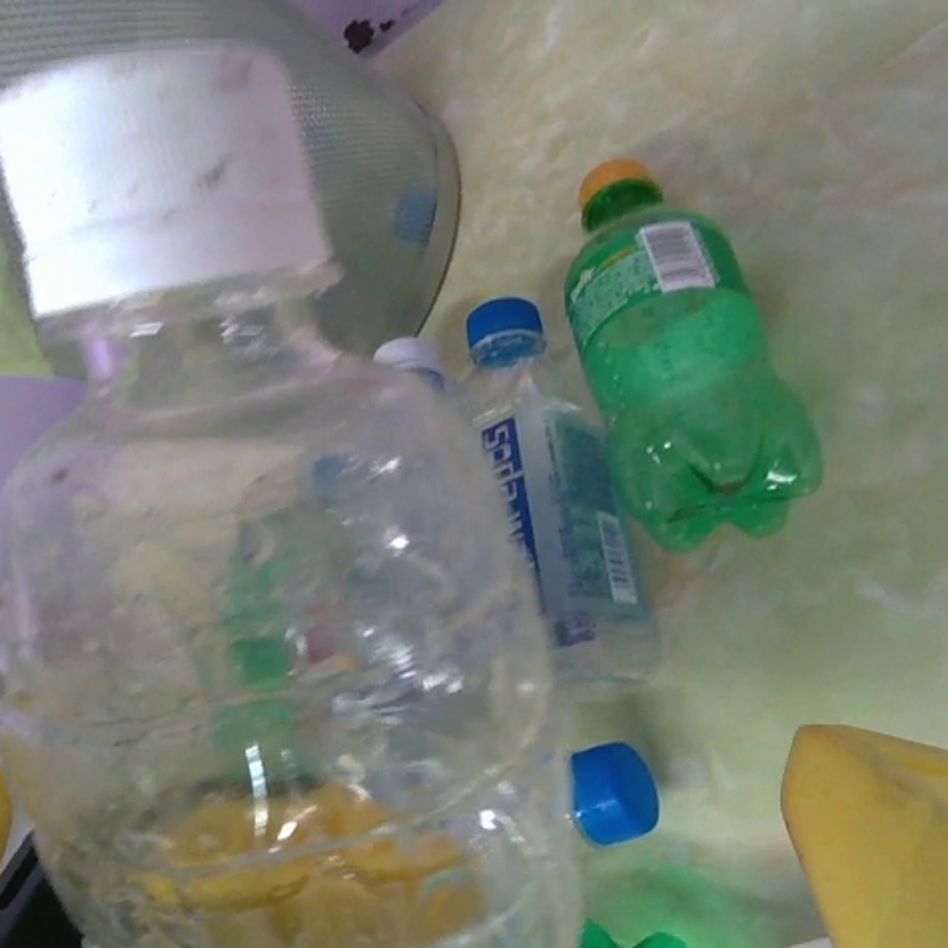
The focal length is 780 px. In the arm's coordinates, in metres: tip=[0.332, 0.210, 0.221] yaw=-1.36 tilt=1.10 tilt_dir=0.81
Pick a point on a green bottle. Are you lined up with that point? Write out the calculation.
Green bottle: pixel (713, 440)
Where the gripper would land if lowered straight down: (926, 771)
Offset right in the image ≈ -0.016 m
Offset up in the image ≈ 0.092 m
Image right, in the arm's axes = (cos(yaw), sin(yaw)) = (cos(-1.36), sin(-1.36)) = (0.209, -0.978)
Image up, in the arm's axes = (-sin(yaw), cos(yaw)) = (0.978, 0.209)
Move = offset right × image right + offset up × image up = -0.016 × (0.209, -0.978) + 0.092 × (0.978, 0.209) = (0.087, 0.035) m
Target = tip + move = (0.332, 0.210) + (0.087, 0.035) = (0.419, 0.245) m
Length of the move = √(0.087² + 0.035²) = 0.094 m
Lined up (within 0.02 m)? 0.094 ≥ 0.02, so no
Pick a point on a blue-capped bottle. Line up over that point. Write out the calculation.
Blue-capped bottle: pixel (547, 454)
Where the gripper would land if lowered straight down: (926, 771)
Offset right in the image ≈ -0.076 m
Offset up in the image ≈ 0.108 m
Image right, in the arm's axes = (cos(yaw), sin(yaw)) = (cos(-1.36), sin(-1.36)) = (0.209, -0.978)
Image up, in the arm's axes = (-sin(yaw), cos(yaw)) = (0.978, 0.209)
Move = offset right × image right + offset up × image up = -0.076 × (0.209, -0.978) + 0.108 × (0.978, 0.209) = (0.090, 0.097) m
Target = tip + move = (0.332, 0.210) + (0.090, 0.097) = (0.422, 0.307) m
Length of the move = √(0.090² + 0.097²) = 0.132 m
Lined up already (within 0.02 m)? 0.132 ≥ 0.02, so no
